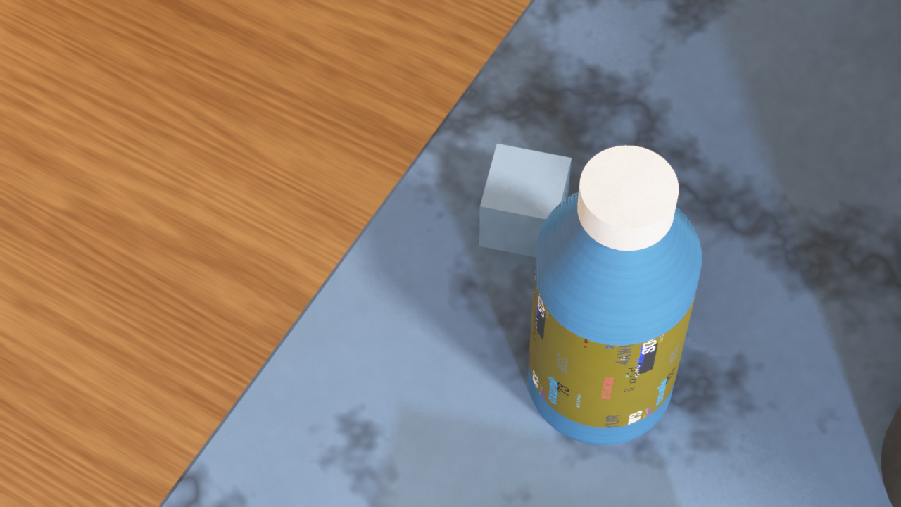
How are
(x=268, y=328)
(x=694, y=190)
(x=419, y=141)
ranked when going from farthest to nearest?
1. (x=419, y=141)
2. (x=268, y=328)
3. (x=694, y=190)

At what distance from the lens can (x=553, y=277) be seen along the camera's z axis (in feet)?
1.786

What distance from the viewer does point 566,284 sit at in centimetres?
54.0

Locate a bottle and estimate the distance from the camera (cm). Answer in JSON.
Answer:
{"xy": [612, 299], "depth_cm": 53.5}

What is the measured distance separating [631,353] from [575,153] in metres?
0.146

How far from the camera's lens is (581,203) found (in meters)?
0.521

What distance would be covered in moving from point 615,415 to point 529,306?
68mm

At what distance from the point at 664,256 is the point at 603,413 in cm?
8.5

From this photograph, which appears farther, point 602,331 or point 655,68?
point 655,68

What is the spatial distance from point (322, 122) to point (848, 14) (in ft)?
2.946

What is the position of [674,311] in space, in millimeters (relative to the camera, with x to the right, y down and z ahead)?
(71, 18, 544)

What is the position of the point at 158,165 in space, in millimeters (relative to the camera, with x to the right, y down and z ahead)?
(-264, -80, 1547)

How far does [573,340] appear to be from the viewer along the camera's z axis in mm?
558

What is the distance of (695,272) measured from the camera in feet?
1.793

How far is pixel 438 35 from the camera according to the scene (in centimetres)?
161.9

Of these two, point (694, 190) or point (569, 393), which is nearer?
point (569, 393)

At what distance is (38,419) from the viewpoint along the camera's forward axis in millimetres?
1419

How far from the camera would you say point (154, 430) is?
1413mm
